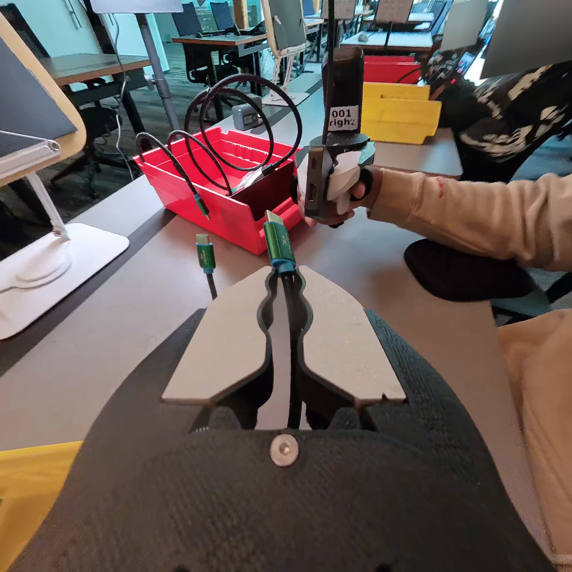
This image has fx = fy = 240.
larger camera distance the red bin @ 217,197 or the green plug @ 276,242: red bin
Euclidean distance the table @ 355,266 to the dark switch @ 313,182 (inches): 8
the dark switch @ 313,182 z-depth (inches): 8
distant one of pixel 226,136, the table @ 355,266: pixel 226,136
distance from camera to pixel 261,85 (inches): 140
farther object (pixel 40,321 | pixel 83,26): pixel 83,26
